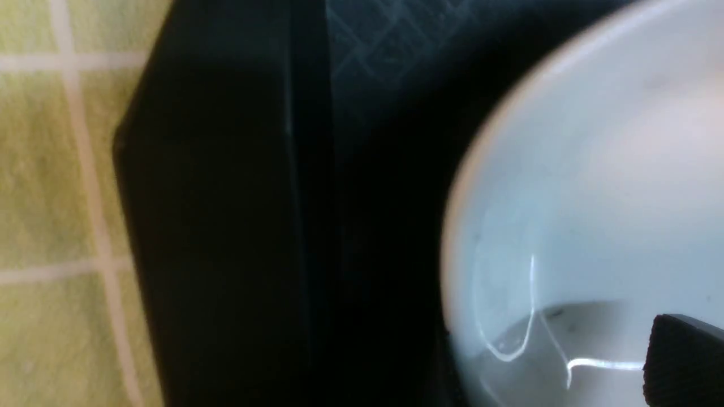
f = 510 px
### Does the spot at pixel (156, 239) lie farther from the camera than the spot at pixel (636, 349)?
a) Yes
b) No
b) No

### What's the depth of the spot at pixel (332, 56) in this frame?
a) 33.0 centimeters
b) 10.1 centimeters
c) 59.8 centimeters
d) 18.2 centimeters
b) 10.1 centimeters

### In this picture, how far from the camera is the spot at pixel (477, 201)?
a) 22.7 centimeters
b) 10.7 centimeters
b) 10.7 centimeters

### Give the depth of the spot at pixel (253, 18) relative to the camera.
a) 7.7 centimeters
b) 4.3 centimeters
a) 7.7 centimeters

